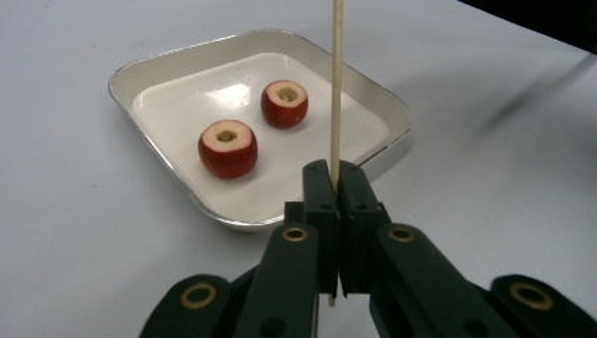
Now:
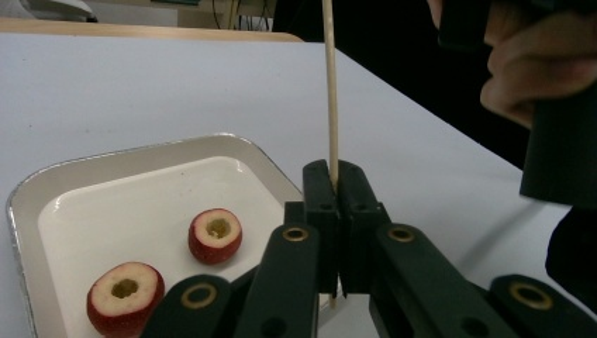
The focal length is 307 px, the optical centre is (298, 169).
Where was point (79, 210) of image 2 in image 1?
[161, 101]
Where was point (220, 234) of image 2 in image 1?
[290, 98]
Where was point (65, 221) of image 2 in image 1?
[153, 110]
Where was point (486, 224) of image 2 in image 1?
[530, 87]
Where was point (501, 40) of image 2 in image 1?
out of view
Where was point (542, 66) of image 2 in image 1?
out of view
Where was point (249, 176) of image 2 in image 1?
[297, 66]
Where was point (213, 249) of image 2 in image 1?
[287, 109]
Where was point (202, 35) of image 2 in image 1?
out of view
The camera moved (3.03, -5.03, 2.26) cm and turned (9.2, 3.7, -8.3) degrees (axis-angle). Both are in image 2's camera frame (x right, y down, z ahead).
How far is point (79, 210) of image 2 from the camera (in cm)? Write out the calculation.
Match in image 1: (161, 101)
Lens distortion: small
Corrected for the turn = (161, 101) rotated by (-9.2, -3.7, 8.3) degrees = (149, 130)
Disparity in y = 130 - 210 = -80 px
Pixels from centre = 130 - 169 = -39 px
Depth = (focal length * move down - pixels from centre * move ahead) / disparity = (307 * (-5.03) - (-39) * 2.26) / (-80) = (-1544.21 - (-88.14)) / (-80) = -1456.07 / (-80) = 18.2 cm
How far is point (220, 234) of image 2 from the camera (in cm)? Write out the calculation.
Match in image 1: (290, 98)
Lens distortion: small
Corrected for the turn = (290, 98) rotated by (-9.2, -3.7, 8.3) degrees = (277, 146)
Disparity in y = 146 - 234 = -88 px
Pixels from centre = 146 - 169 = -23 px
Depth = (focal length * move down - pixels from centre * move ahead) / disparity = (307 * (-5.03) - (-23) * 2.26) / (-88) = (-1544.21 - (-51.98)) / (-88) = -1492.23 / (-88) = 17.0 cm
